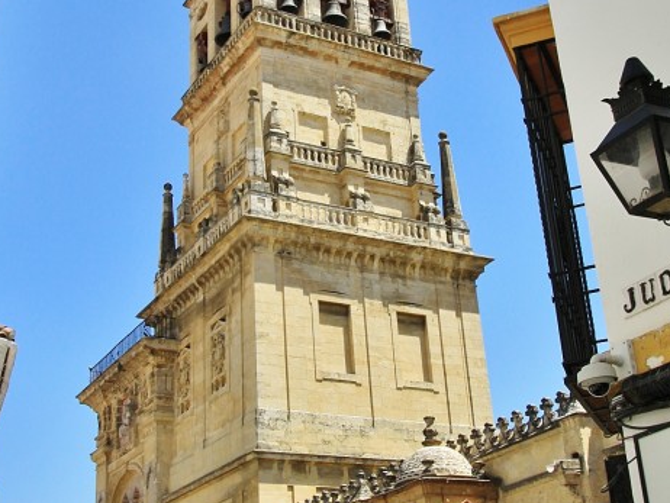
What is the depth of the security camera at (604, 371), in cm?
536.3
